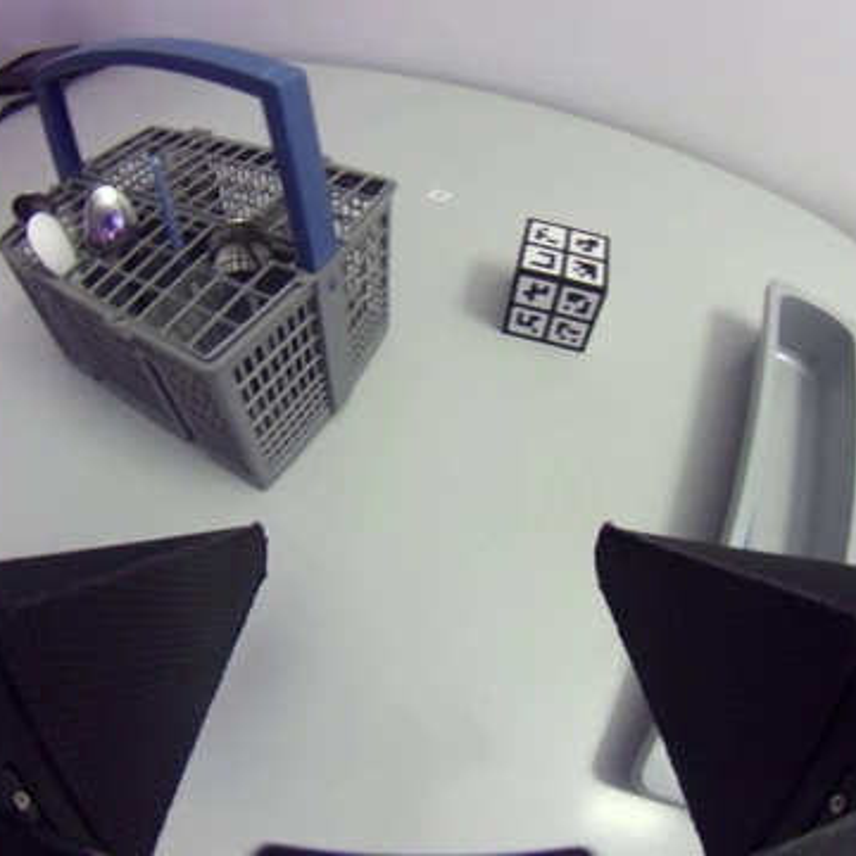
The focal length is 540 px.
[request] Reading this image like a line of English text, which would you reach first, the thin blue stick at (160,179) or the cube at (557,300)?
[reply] The thin blue stick.
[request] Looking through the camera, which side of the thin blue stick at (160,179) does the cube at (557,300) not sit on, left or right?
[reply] Left.
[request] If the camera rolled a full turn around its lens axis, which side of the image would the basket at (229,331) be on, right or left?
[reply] Left.
